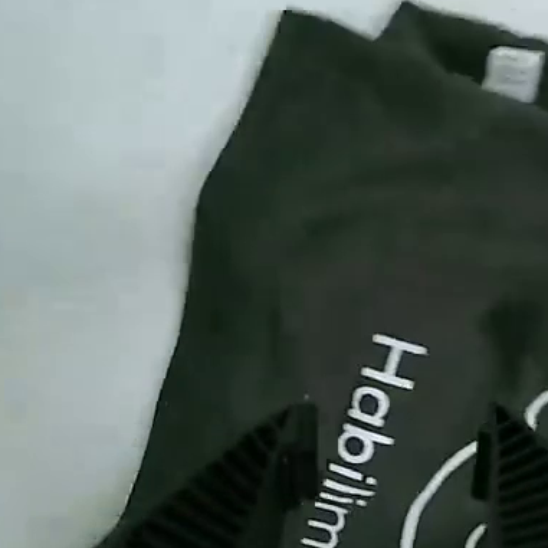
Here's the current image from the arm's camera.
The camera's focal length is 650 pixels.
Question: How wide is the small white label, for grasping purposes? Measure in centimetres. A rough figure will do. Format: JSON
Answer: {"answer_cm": 2}

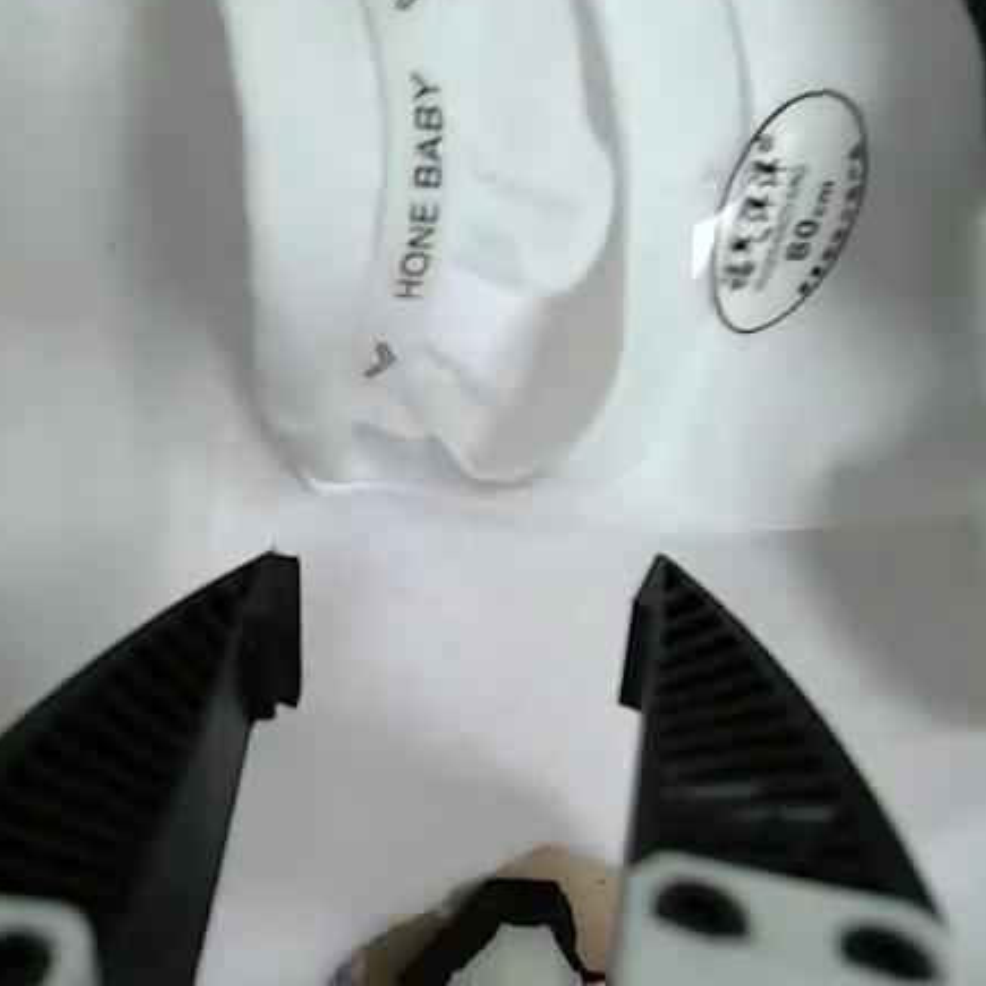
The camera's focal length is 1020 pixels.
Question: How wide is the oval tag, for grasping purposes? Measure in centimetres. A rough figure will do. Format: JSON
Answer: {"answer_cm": 2}

